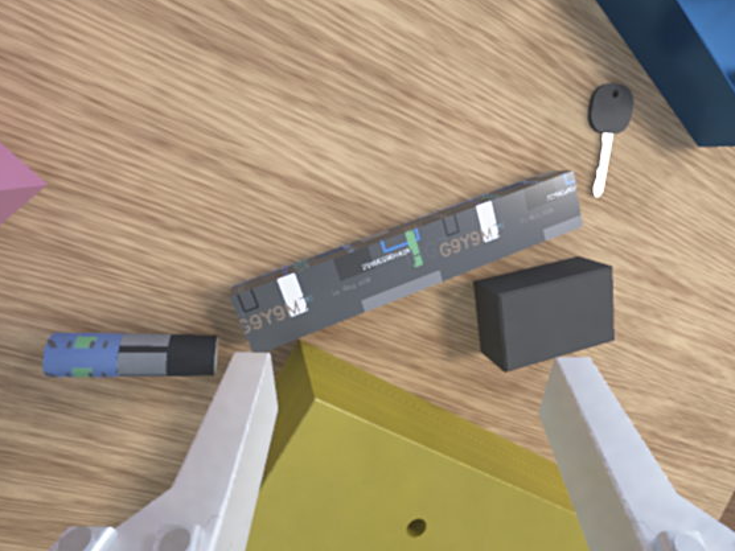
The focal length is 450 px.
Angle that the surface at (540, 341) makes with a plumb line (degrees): 90
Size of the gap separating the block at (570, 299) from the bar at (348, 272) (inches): 0.5
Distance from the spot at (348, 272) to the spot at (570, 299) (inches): 4.5
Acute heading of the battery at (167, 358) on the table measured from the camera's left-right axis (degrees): 7
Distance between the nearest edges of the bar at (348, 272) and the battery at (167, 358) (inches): 0.5
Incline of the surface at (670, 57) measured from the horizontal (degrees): 90
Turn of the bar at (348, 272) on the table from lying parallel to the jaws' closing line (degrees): 18
